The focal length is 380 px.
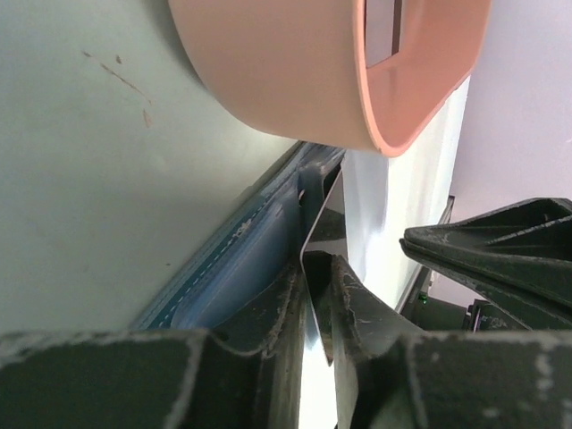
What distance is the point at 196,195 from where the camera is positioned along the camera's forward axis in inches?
3.86

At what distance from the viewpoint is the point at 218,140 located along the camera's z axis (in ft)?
0.331

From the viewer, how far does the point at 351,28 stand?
0.182 ft

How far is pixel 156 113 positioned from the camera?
8.2cm

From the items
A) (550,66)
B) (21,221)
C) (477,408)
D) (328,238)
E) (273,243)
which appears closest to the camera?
(477,408)

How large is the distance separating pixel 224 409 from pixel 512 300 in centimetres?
16.3

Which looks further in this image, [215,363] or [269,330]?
[269,330]

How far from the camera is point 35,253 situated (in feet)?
0.223

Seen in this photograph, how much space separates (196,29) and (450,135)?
0.487m

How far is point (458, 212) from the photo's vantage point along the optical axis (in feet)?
2.313

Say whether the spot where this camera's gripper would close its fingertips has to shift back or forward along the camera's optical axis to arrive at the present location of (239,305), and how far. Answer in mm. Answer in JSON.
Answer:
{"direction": "back", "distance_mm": 30}

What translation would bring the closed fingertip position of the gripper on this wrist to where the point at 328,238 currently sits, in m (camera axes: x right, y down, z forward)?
(0.005, -0.009, 0.005)

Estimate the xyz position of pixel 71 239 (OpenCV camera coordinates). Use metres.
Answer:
(-0.038, 0.005, 0.073)

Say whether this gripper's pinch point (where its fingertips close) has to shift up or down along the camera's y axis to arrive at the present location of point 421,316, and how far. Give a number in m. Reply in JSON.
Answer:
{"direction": "down", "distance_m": 0.105}

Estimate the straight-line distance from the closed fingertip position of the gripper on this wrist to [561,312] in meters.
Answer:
0.107

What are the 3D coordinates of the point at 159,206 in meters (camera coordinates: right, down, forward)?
(-0.028, -0.002, 0.089)

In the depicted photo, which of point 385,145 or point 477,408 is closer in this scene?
point 477,408

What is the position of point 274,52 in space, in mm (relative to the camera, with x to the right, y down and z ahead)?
(-2, -28, 66)

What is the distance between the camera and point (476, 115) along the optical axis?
2.027ft

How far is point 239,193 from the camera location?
0.373ft

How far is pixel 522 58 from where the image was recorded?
0.552 m

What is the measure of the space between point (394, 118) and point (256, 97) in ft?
0.151

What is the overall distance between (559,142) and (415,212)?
1.234 feet

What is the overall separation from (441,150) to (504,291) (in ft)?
1.048

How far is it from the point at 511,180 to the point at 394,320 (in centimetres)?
66.6

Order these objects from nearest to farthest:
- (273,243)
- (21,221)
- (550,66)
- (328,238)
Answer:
(21,221) < (273,243) < (328,238) < (550,66)

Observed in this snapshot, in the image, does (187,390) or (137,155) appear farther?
(137,155)
